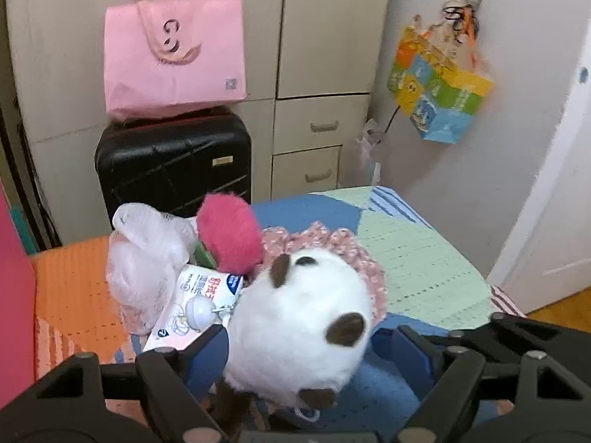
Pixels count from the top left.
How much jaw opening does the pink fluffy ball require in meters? Somewhere near 0.041 m.
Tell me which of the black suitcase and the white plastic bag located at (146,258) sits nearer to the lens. The white plastic bag is nearer the lens.
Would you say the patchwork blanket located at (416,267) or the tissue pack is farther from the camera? The more distant is the patchwork blanket.
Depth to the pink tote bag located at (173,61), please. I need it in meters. The pink tote bag located at (173,61) sits about 0.664 m away.
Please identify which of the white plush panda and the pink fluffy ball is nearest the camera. The white plush panda is closest.
